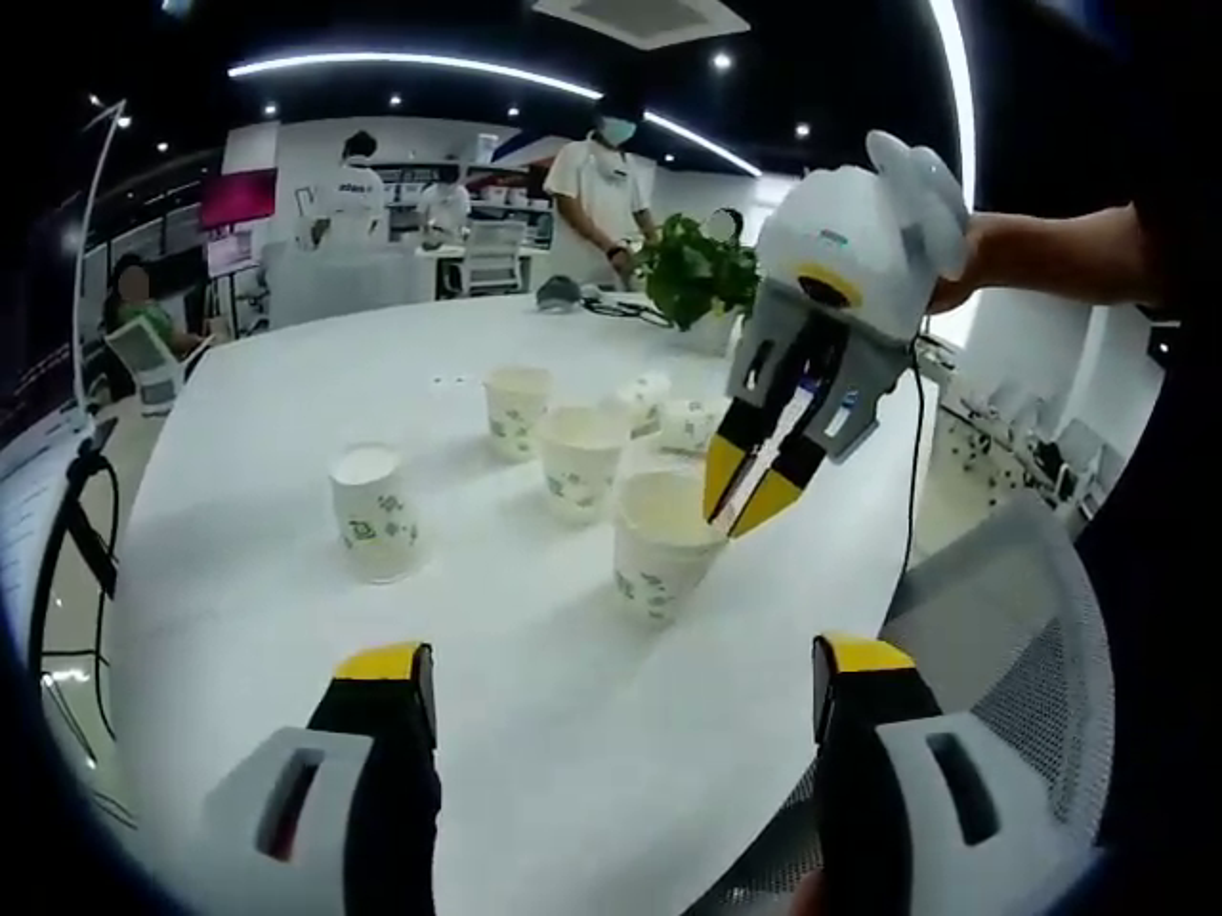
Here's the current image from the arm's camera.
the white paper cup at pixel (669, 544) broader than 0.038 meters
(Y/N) Y.
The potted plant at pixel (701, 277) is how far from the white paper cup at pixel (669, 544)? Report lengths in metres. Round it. 0.69 meters.
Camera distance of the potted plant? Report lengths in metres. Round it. 0.75 meters.
